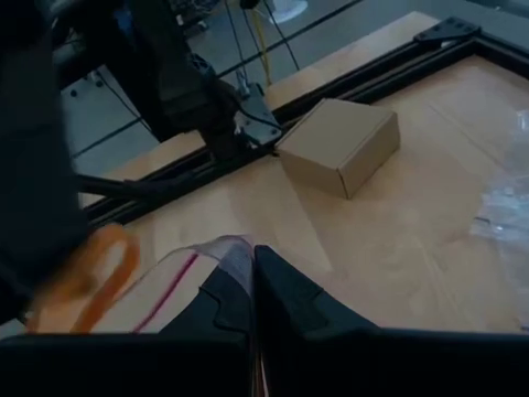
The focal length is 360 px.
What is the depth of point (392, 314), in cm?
31.8
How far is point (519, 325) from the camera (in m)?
0.27
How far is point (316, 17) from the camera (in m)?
2.53
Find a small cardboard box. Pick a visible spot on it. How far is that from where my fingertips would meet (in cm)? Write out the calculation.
Where the fingertips would meet: at (248, 260), depth ≈ 10.9 cm
Small cardboard box: at (336, 147), depth ≈ 41.6 cm
Ahead = object depth - fingertip depth = 41.6 - 10.9 = 30.7 cm
Right of the fingertips ≈ 13.3 cm
Down from the fingertips ≈ -8.0 cm
Straight-line distance = √(ahead² + right² + down²) = √(30.7² + 13.3² + (-8.0)²) = 34.4 cm
